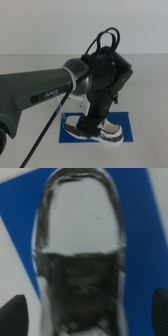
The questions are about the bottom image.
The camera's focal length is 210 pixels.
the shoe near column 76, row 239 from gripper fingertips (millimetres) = 43
